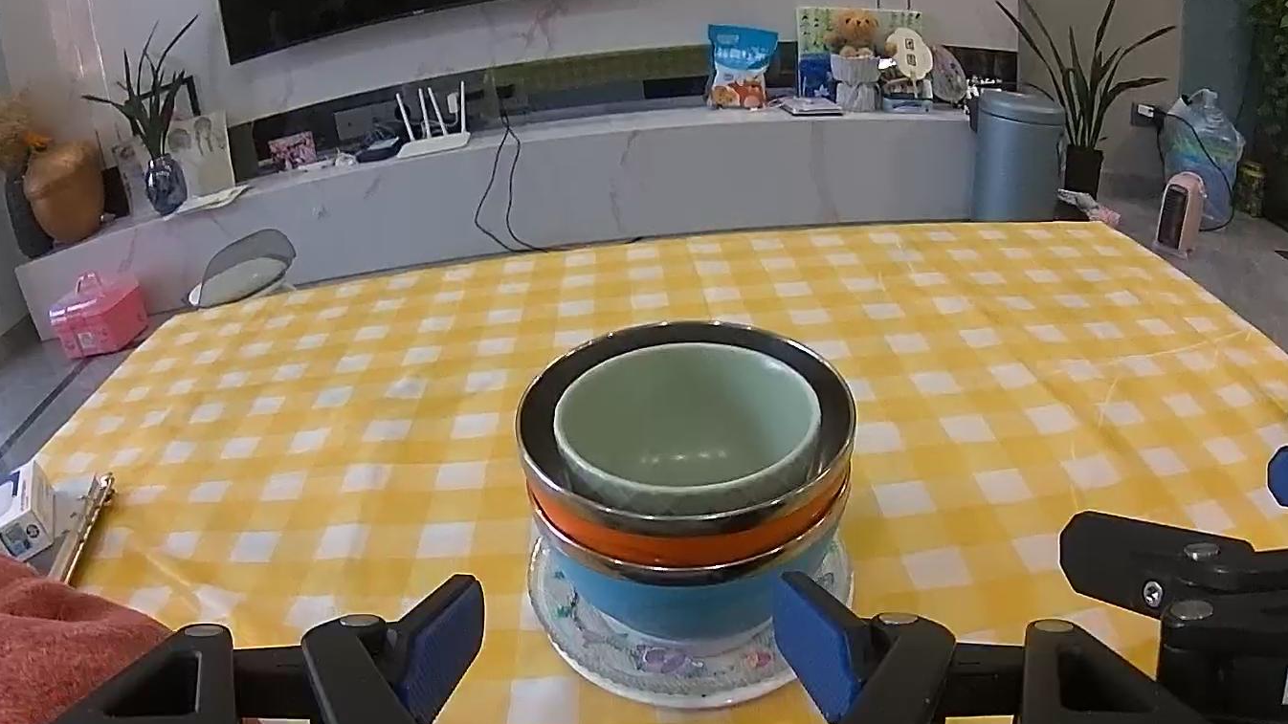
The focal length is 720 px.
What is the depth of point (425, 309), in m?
0.651
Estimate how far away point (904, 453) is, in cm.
40.8
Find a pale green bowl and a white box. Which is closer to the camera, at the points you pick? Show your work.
Pale green bowl: at (663, 428), depth ≈ 28.1 cm
White box: at (26, 515), depth ≈ 34.5 cm
Depths: 28.1 < 34.5
Answer: pale green bowl
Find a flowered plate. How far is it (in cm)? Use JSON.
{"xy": [632, 666], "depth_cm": 28.0}
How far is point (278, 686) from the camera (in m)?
0.085
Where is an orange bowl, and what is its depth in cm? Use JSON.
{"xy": [648, 549], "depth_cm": 24.3}
